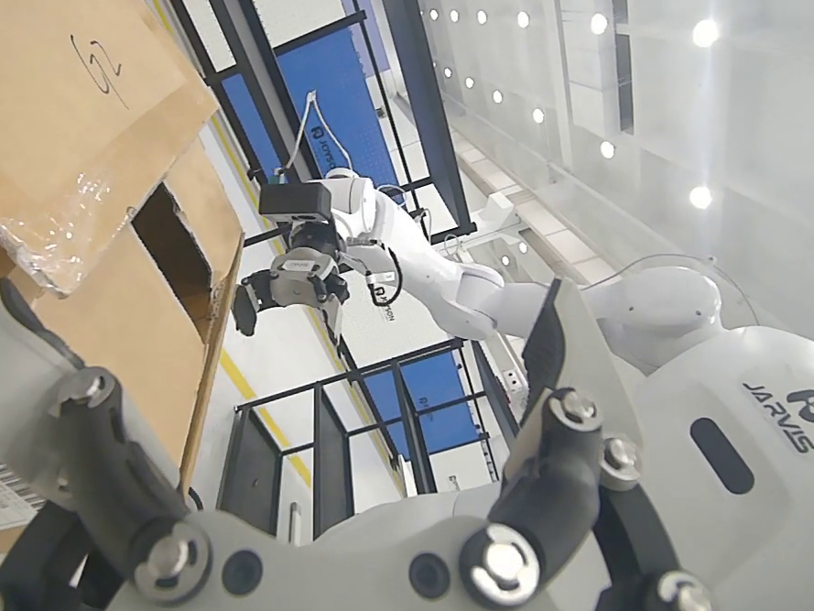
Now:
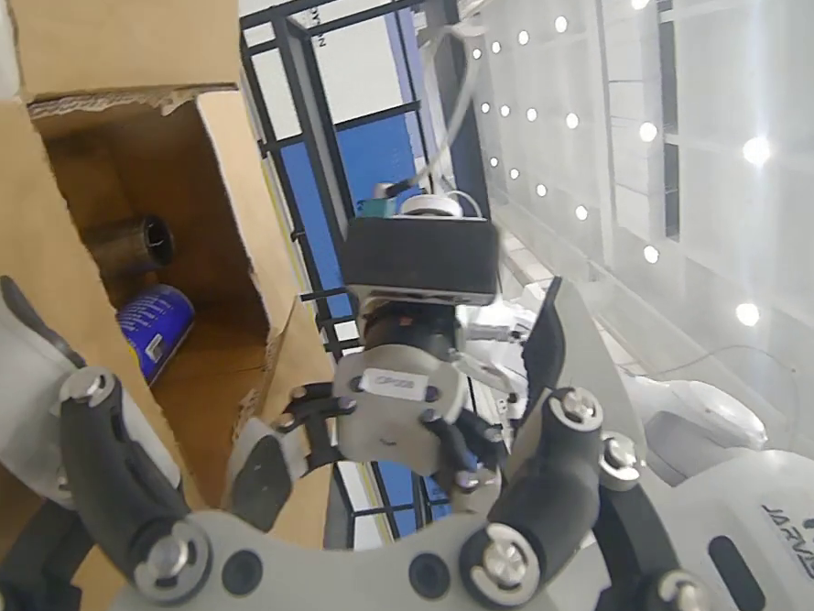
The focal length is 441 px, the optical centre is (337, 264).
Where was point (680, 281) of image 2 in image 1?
[636, 173]
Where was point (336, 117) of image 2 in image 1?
[273, 39]
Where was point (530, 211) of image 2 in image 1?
[488, 119]
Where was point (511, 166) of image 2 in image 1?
[465, 74]
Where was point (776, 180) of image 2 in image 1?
[725, 62]
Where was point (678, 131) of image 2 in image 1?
[629, 20]
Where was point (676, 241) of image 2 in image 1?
[631, 134]
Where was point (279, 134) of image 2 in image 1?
[217, 65]
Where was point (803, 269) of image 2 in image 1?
[753, 149]
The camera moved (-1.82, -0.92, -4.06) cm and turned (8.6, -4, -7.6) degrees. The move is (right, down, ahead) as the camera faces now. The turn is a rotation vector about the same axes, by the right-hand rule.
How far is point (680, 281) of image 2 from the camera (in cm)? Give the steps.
In image 1: (636, 173)
Lens distortion: too large to triangulate
Estimated depth: about 483.6 cm
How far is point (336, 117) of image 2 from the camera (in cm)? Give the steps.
In image 1: (273, 39)
Lens distortion: small
Without the rotation = (273, 39) rotated by (-8.6, 4, 7.6) degrees = (331, 114)
Shift in x = 331 - 336 = -5 px, too small to triangulate
Estimated depth: about 305.0 cm
